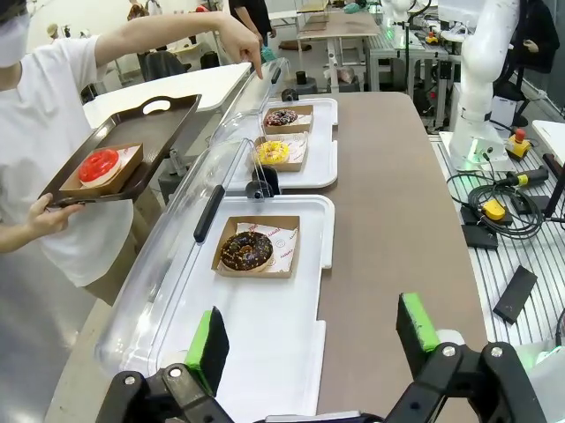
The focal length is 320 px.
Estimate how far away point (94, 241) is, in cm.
71.6
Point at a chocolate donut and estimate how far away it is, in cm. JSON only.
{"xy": [248, 250], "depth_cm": 55.4}
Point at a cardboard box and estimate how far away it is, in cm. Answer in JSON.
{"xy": [285, 222], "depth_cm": 60.4}
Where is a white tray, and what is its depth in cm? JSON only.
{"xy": [275, 334], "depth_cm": 45.8}
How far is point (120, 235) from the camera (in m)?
0.800
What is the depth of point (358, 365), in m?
0.408
